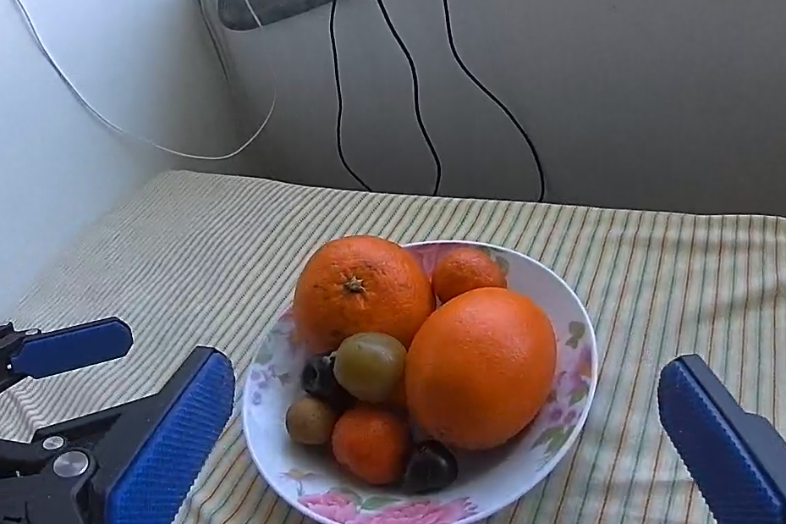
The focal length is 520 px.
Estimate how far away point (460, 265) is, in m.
0.254
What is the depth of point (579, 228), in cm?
33.6
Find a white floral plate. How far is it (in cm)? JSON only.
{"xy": [310, 481], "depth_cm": 20.2}
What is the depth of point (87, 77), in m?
0.474
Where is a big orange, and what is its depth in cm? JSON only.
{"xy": [483, 359], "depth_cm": 19.2}
